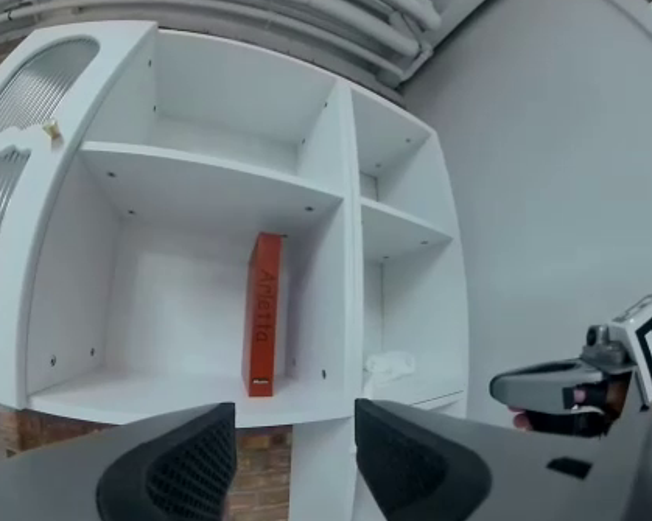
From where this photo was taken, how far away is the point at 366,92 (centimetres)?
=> approximately 49.5 centimetres
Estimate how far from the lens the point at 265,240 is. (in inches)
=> approximately 14.2 inches
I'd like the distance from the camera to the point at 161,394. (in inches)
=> approximately 9.3 inches
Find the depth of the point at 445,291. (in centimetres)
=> approximately 48.7 centimetres
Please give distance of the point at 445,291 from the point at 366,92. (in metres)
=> approximately 0.479 metres
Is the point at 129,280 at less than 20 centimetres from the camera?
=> no
